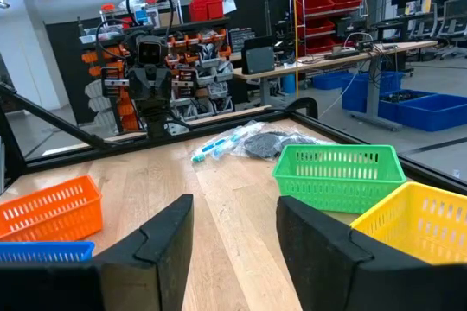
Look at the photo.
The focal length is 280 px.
(1) For the blue tray located at (28, 251) to come early in a sideways sweep across the picture, which side should the sweep start on, right or left?
A: left
B: right
Solution: A
(2) Would the left arm have the shorter reach to the blue tray located at (28, 251), if arms stood at the photo's left and right edges?
A: no
B: yes
Solution: B
